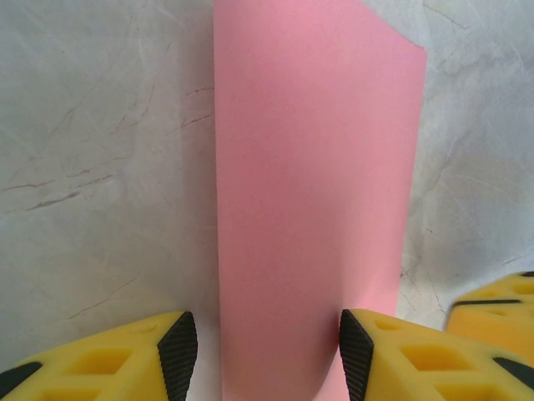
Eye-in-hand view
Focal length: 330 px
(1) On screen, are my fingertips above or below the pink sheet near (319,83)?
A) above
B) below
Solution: B
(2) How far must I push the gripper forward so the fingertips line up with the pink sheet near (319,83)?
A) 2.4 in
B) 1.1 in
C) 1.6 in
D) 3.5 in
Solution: B
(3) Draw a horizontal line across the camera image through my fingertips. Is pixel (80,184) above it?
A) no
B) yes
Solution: B
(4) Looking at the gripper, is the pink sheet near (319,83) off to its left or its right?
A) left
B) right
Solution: B
